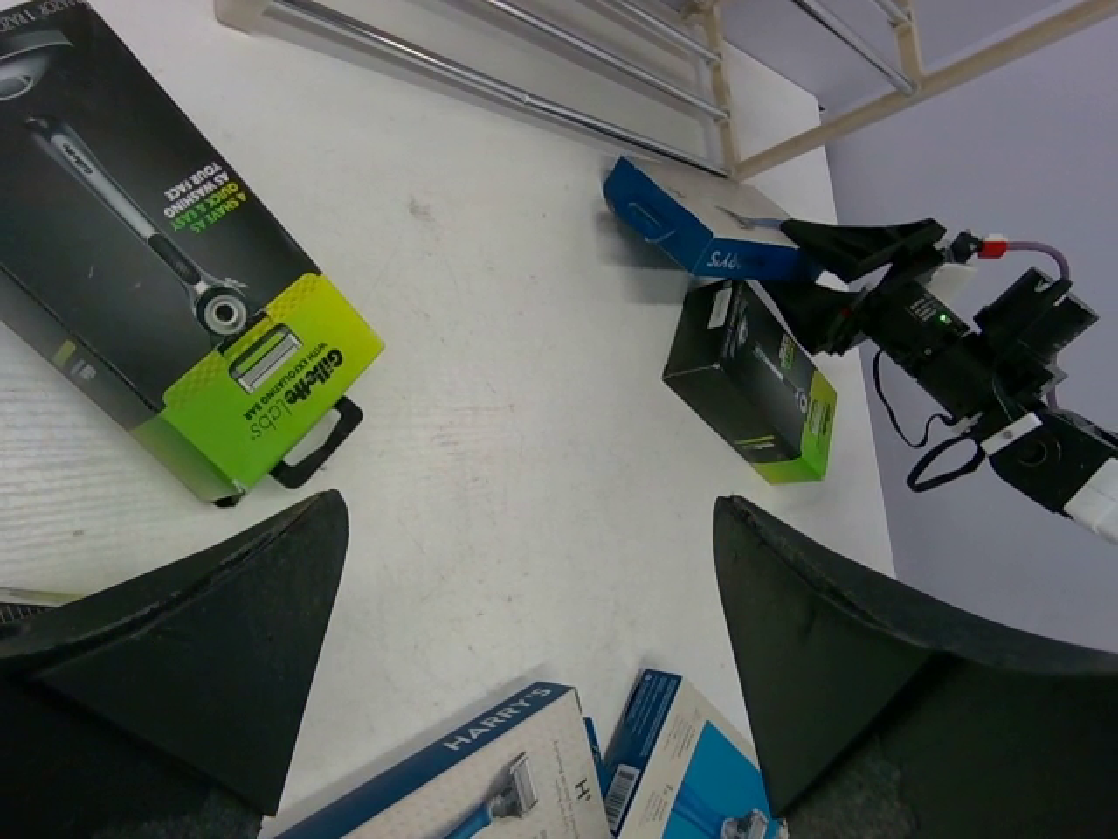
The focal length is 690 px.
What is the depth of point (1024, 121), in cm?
75.7
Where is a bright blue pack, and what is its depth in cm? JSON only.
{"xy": [717, 226], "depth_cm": 49.1}
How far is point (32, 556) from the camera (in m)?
0.270
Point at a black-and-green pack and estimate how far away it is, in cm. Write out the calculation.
Location: (152, 278)
Endpoints: (37, 349), (235, 173)
Size in the image = √((235 − 37)² + (349 − 173)²) = 265 px
Real size ≈ 10.5 cm
Depth = focal length × real size / size in the image = 690 × 10.5 / 265 = 27.3 cm
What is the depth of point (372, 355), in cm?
32.6
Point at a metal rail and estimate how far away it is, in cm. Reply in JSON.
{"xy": [402, 51], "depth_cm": 40.5}
